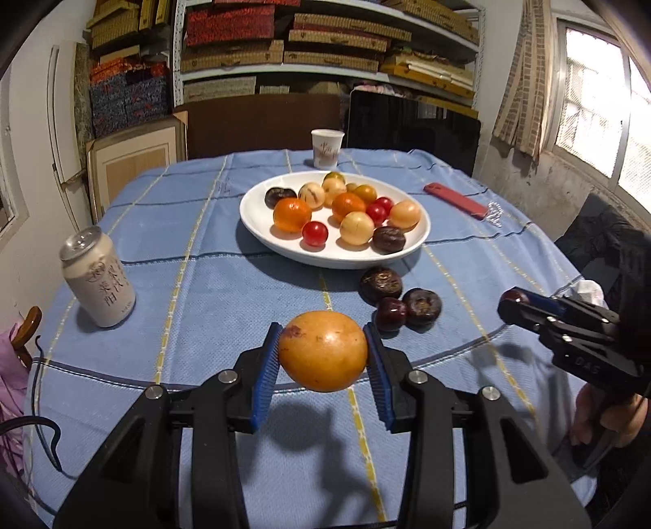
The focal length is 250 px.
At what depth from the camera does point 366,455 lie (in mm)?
136

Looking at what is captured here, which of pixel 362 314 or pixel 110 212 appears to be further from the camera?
pixel 110 212

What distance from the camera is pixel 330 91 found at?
115.3cm

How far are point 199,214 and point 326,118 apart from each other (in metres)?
1.14

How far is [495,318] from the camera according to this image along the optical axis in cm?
23.6

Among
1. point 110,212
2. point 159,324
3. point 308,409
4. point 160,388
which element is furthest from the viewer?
point 110,212

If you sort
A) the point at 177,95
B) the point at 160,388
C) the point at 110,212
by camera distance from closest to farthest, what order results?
the point at 160,388 → the point at 110,212 → the point at 177,95

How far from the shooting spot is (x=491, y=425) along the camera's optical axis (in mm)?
48

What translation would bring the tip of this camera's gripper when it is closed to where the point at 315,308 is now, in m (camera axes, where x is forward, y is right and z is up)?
(0.107, -0.006, -0.003)

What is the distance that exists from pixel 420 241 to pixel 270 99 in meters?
1.22

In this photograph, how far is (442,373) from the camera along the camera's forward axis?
0.616 feet

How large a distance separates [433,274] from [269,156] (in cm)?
49.3

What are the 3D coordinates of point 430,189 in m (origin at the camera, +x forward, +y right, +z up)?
(0.490, 0.236, 0.171)

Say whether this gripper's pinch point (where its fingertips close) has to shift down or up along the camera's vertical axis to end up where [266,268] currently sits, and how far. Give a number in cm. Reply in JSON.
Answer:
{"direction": "up", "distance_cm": 3.4}

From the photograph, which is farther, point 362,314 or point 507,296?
point 362,314

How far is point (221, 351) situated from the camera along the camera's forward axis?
19.3 centimetres

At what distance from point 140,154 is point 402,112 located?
56.95 inches

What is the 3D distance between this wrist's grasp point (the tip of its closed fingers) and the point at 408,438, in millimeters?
112

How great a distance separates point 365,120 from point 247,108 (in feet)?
2.06

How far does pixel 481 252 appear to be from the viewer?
0.34m

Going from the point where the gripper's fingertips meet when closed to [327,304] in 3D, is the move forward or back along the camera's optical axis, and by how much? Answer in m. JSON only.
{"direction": "forward", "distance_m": 0.111}

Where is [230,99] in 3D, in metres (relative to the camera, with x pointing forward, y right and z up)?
(1.009, -0.468, 0.866)

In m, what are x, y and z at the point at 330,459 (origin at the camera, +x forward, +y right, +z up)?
(0.134, 0.006, -0.130)

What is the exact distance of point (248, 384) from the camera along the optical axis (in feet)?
0.24

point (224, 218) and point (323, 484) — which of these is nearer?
point (323, 484)

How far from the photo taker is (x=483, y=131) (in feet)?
4.45

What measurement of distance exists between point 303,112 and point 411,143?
0.66m
